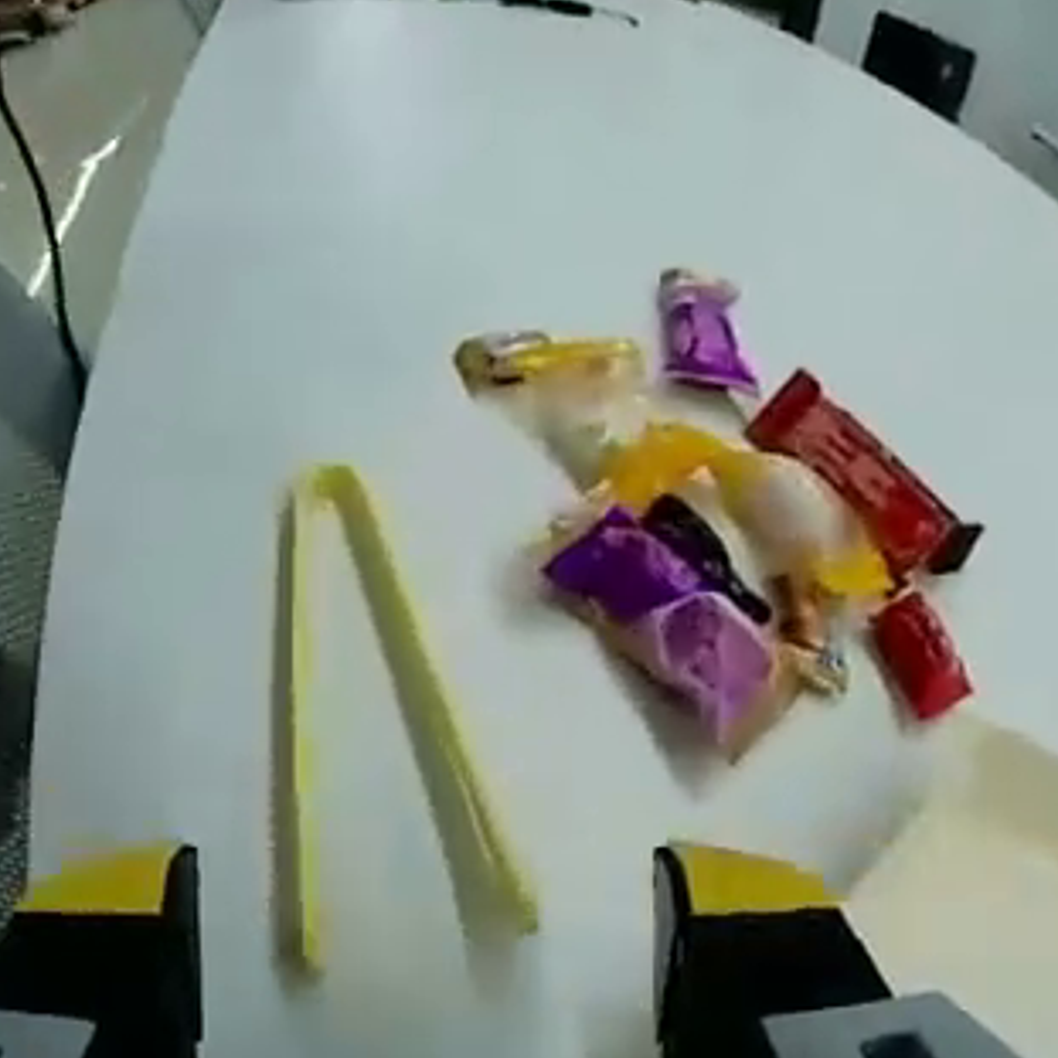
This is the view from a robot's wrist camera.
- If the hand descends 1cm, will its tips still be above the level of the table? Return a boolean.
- true
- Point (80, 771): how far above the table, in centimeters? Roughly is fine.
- approx. 0cm
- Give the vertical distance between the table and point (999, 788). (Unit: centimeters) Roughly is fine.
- approx. 2cm
